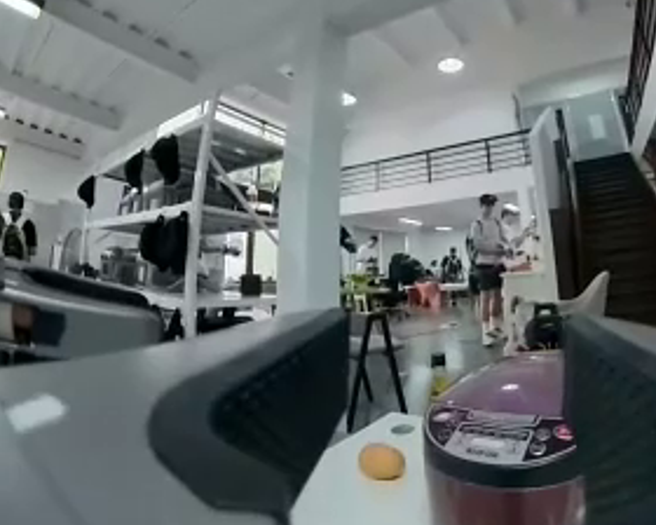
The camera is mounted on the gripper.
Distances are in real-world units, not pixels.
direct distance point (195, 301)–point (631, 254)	437 cm.
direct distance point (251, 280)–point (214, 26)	185 cm.
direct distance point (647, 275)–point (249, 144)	406 cm.
